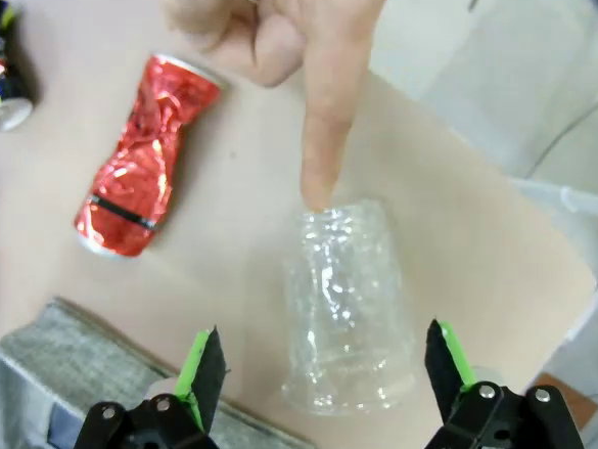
- What's the straight distance from the crushed red can @ <137, 184> over to pixel <14, 242>?
- About 16.3 cm apart.
- Determine the distance from pixel <121, 240> to pixel <468, 215>.
- My estimate is 22.4 cm.
- Measure how far pixel <423, 401> and pixel <231, 300> are from each other.
- Approximately 17.0 cm.
- whether the crushed red can @ <137, 184> is farther from the viewer than pixel <423, 401>
Reply YES or NO.
- NO
- Depth ordering question: pixel <44, 265> in front of pixel <437, 108> relative to the camera? Reply YES or NO.
- YES
